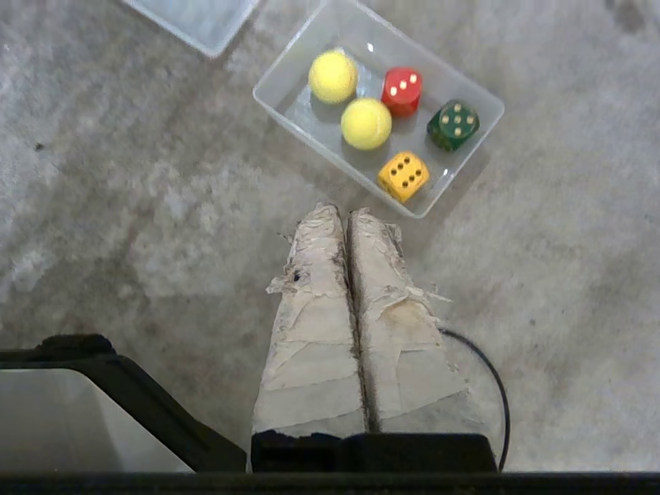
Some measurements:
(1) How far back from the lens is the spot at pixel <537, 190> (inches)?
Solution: 24.0 inches
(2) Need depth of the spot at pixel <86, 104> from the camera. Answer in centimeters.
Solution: 62.7 centimeters
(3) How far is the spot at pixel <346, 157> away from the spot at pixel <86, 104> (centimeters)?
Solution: 38.8 centimeters
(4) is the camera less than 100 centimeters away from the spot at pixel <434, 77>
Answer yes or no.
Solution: yes
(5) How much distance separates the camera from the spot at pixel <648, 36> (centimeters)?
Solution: 62.6 centimeters
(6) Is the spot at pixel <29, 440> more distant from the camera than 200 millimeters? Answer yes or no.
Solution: yes
